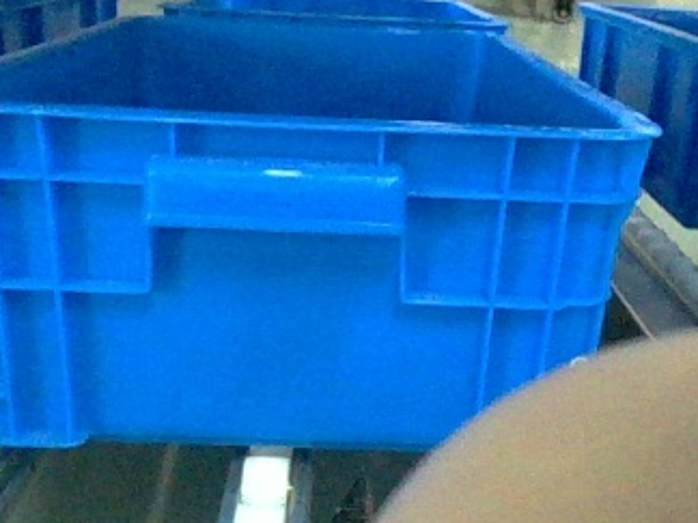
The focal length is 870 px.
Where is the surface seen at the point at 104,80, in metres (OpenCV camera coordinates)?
(-0.178, -0.132, 0.645)

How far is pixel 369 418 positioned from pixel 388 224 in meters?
0.104

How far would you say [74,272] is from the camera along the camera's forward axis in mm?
376

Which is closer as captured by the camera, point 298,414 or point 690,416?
point 690,416

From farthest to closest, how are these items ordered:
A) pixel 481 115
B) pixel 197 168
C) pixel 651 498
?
pixel 481 115, pixel 197 168, pixel 651 498

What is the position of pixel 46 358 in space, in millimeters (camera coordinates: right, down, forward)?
(-135, 44, 391)

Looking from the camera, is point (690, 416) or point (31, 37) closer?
point (690, 416)

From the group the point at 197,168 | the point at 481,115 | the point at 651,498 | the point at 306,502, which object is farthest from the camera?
the point at 481,115

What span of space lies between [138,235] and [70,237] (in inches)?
1.18

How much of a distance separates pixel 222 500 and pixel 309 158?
16.6 centimetres

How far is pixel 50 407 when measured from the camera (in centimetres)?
40.0

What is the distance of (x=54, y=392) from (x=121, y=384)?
3.1 centimetres

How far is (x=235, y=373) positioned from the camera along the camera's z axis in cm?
39.2

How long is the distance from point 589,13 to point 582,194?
79.0 cm

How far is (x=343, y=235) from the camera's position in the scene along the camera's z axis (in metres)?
0.363

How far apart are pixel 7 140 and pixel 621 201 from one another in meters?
0.251

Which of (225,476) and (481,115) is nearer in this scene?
(225,476)

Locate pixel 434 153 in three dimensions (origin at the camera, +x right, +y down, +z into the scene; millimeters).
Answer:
(35, -43, 354)

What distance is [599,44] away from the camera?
3.461 ft

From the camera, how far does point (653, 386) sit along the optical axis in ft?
0.252

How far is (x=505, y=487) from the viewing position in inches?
2.87

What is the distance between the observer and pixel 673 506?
2.56 inches

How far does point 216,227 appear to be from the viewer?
35.0 cm
